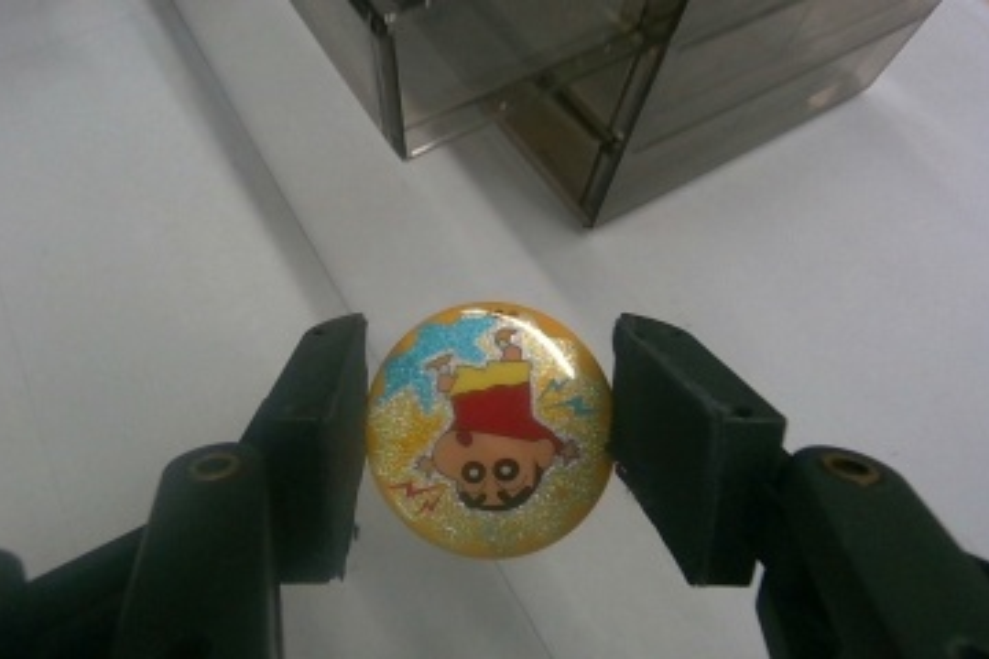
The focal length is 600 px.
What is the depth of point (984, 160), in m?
0.212
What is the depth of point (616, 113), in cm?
15.6
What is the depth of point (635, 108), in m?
0.150
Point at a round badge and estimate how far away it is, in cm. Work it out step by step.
Location: (490, 391)
Edges: (483, 303), (492, 555)
Apparent size = sqrt((492 - 483)**2 + (555 - 303)**2) = 252 px
Physical size ~ 3.6 cm
Depth = focal length * physical size / apparent size = 600 * 3.6 / 252 = 8.6 cm
